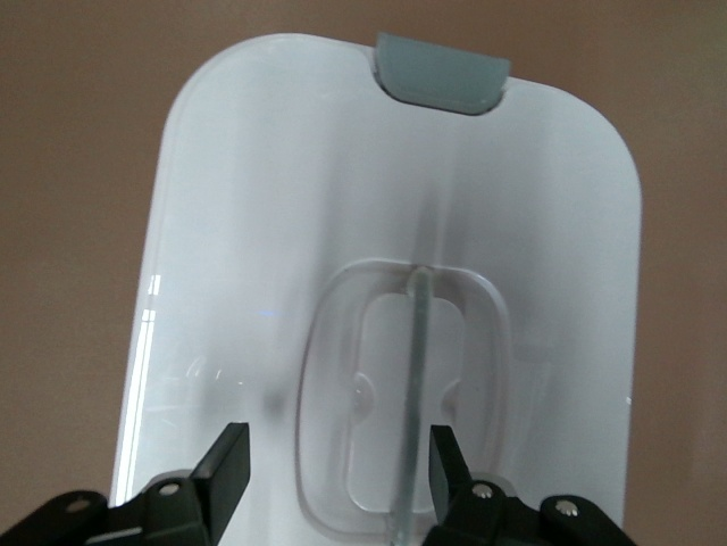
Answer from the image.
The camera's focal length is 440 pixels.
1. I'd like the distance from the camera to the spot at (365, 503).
It's 0.200 m away.
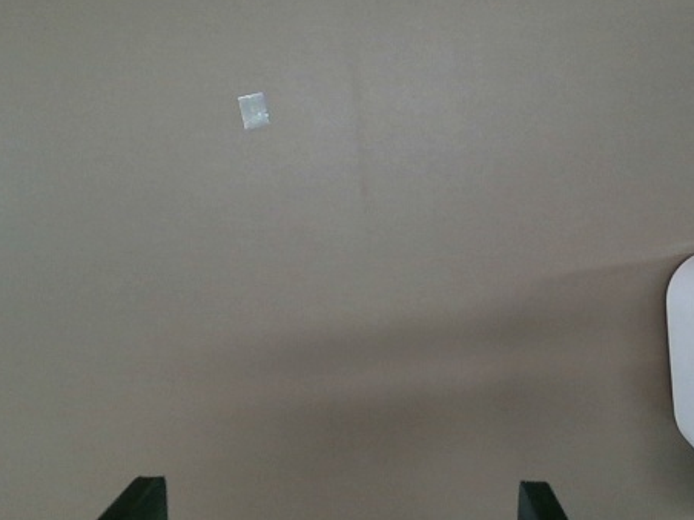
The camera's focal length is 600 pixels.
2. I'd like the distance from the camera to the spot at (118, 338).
It's 0.583 m away.
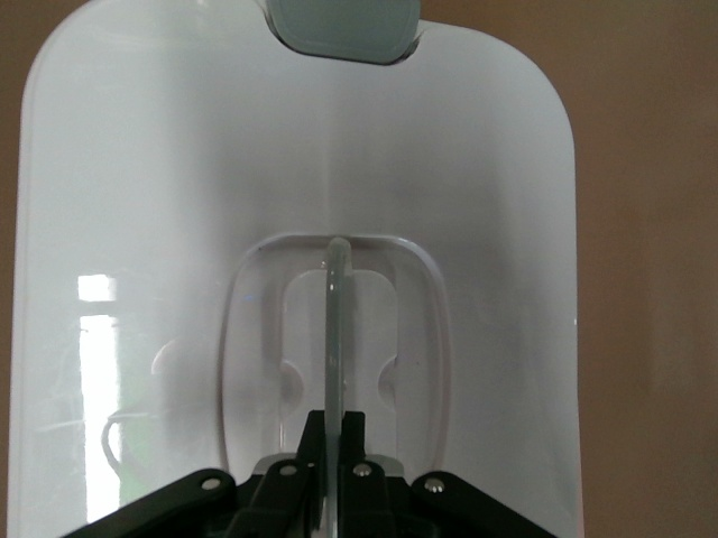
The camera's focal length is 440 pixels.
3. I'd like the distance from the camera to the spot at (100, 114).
It's 0.182 m away.
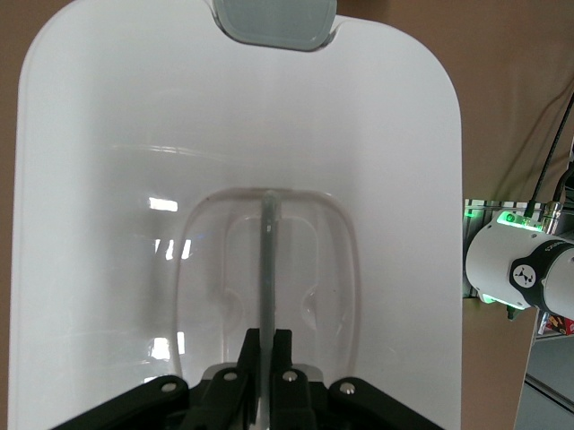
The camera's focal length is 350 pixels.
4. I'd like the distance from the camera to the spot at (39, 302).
It's 0.169 m away.
